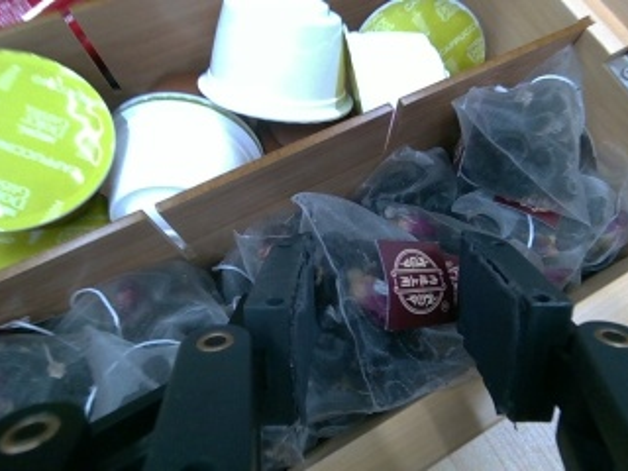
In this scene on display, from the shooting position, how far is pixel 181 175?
125 mm

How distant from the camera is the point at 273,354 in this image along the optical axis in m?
0.070

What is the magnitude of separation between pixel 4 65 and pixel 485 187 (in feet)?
0.457

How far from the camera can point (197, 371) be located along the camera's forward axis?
61 millimetres

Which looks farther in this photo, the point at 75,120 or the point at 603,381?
the point at 75,120

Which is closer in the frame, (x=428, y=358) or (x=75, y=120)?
(x=428, y=358)

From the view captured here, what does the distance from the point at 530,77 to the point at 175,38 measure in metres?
0.115

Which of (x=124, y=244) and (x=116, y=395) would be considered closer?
(x=116, y=395)

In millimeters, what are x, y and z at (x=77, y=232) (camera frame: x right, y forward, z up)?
(-69, 131, 1)

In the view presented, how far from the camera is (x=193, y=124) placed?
133 mm

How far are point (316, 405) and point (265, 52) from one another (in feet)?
0.322

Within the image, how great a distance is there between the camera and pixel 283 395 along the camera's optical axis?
7.1cm

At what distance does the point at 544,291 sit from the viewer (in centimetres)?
6.8

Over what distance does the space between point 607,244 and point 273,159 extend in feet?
0.344

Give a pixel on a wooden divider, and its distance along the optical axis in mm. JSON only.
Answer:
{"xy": [309, 167], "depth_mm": 118}

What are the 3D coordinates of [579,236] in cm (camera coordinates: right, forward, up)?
(7.8, 11.9, 0.0)

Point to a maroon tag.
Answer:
[413, 285]

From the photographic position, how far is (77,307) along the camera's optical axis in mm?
118

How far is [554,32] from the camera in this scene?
122 mm
